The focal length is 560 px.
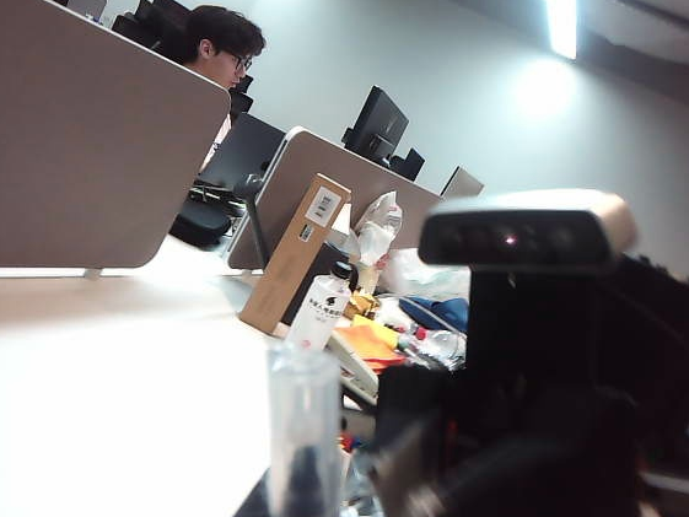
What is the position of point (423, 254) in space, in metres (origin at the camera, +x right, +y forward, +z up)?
(0.032, 0.225, 0.001)

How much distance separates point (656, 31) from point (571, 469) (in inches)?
160.26

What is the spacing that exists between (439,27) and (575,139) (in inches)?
53.59

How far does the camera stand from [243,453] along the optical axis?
0.652m

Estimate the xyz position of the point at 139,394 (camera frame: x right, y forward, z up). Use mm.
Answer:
(-235, 658, -157)

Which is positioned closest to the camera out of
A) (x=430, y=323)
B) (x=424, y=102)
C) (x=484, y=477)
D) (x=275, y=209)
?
(x=484, y=477)

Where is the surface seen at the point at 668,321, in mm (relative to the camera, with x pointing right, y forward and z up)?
(144, 243, -28)

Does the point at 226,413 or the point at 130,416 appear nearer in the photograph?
the point at 130,416

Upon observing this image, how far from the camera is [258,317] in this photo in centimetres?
99.4

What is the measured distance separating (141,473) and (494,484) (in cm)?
48.2

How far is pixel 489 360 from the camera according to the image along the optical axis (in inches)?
8.94

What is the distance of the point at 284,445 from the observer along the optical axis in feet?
0.238

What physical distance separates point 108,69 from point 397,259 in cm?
116.5

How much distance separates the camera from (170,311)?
890mm

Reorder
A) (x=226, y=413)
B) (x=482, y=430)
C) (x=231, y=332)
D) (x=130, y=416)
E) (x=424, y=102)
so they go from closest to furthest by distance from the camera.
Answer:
(x=482, y=430) < (x=130, y=416) < (x=226, y=413) < (x=231, y=332) < (x=424, y=102)

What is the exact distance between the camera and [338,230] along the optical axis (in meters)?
1.225

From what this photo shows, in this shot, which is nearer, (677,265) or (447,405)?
(447,405)

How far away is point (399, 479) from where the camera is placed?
0.164 m

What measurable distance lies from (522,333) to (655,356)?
0.074m

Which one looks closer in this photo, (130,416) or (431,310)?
(130,416)

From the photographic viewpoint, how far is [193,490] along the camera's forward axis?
561 mm

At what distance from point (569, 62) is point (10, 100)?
159.58 inches

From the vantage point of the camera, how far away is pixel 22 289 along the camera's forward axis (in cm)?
74.2
